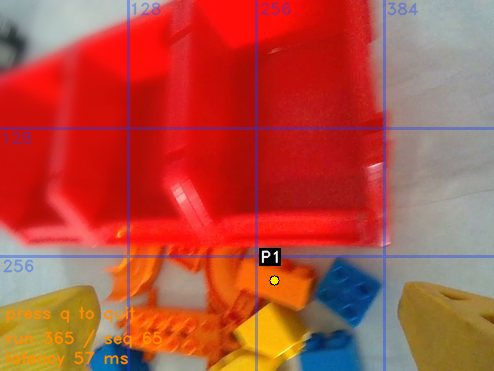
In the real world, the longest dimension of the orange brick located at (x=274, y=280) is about 5.2 centimeters.
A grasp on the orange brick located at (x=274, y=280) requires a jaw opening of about 2.8 centimeters.
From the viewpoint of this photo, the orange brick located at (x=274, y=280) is 20.1 centimeters away.
